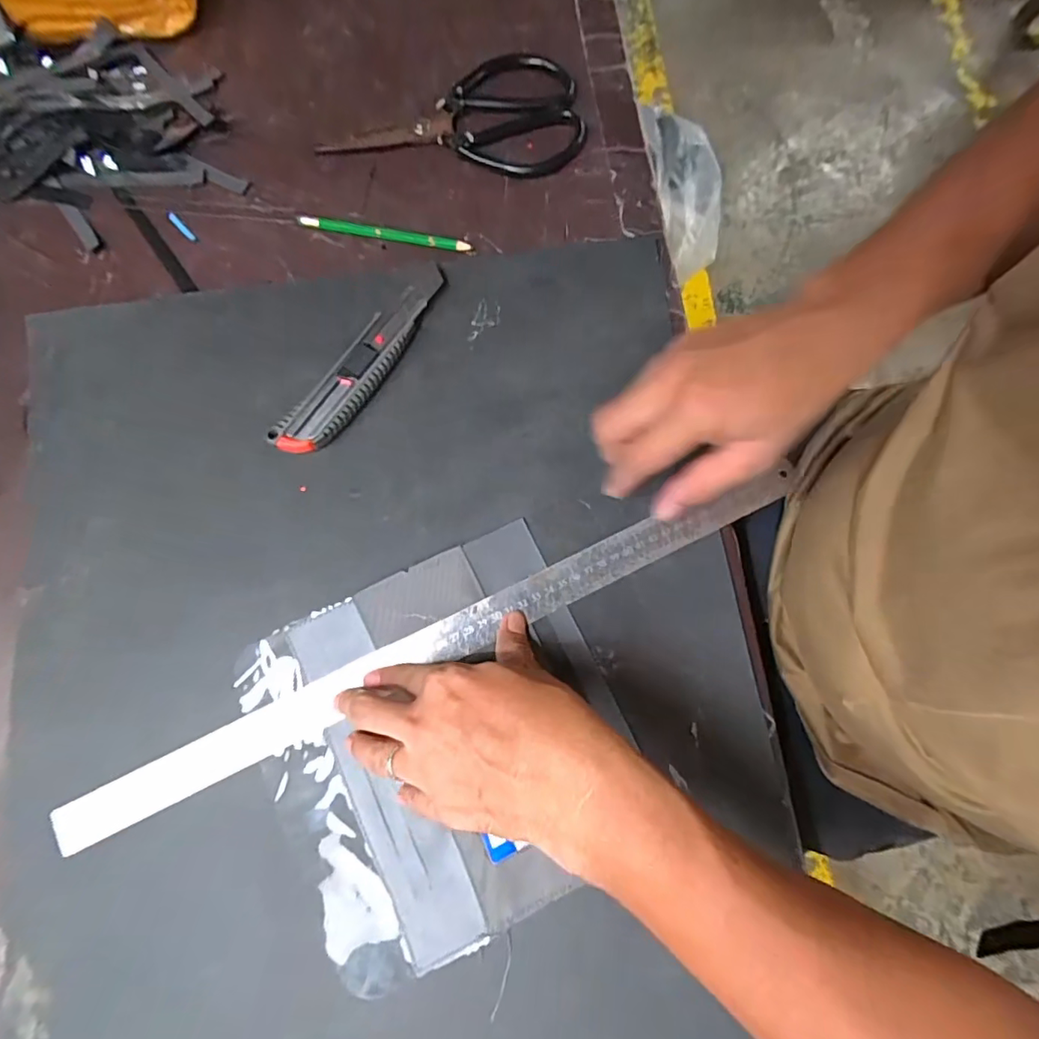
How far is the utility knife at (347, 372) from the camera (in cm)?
39.6
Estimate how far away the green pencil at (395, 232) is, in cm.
42.7
